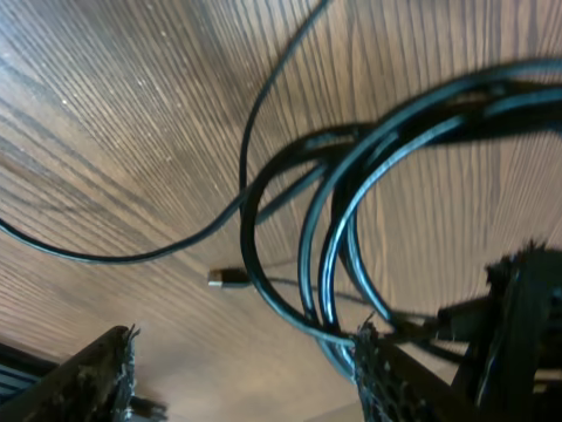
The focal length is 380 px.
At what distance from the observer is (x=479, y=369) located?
0.460ft

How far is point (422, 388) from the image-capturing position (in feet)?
0.22

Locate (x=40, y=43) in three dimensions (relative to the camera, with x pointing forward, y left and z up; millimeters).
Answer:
(170, 114, 80)

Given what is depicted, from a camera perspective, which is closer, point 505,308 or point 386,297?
point 505,308

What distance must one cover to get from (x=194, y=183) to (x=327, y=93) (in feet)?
0.35

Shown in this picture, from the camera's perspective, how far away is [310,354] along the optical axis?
0.57 metres

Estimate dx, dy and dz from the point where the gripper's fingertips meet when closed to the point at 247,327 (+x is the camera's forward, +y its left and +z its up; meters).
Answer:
(0.354, 0.031, -0.104)

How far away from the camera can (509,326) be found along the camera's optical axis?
0.440 ft

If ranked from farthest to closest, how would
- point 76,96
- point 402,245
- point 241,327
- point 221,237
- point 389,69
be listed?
point 241,327
point 402,245
point 221,237
point 389,69
point 76,96

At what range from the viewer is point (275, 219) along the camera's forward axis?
31.8 cm

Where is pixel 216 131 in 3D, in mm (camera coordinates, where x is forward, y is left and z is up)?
(238, 41, 50)

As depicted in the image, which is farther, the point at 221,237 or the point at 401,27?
the point at 221,237

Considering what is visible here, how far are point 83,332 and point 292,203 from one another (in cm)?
24.2

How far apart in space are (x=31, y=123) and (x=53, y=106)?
0.056ft

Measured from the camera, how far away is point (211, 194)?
276 mm

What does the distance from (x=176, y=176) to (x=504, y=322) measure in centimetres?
19.9

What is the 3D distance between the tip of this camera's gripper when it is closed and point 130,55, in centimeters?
16.2

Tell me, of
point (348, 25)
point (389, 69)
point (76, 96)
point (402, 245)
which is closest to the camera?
point (76, 96)

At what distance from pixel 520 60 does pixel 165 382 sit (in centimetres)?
51.2

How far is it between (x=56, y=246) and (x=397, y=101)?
263mm

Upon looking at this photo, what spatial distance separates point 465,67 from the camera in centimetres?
26.3

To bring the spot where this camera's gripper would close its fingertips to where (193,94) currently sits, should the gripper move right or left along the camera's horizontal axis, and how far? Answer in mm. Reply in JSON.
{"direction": "left", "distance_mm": 41}

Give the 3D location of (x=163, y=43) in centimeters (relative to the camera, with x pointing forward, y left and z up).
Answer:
(19.0, 6.0, 8.5)

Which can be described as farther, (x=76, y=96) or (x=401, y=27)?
(x=401, y=27)

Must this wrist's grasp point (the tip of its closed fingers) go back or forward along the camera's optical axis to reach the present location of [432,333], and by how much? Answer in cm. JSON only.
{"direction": "forward", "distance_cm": 5.1}

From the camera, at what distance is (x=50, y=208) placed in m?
0.24

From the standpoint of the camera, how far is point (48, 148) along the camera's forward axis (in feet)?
0.69
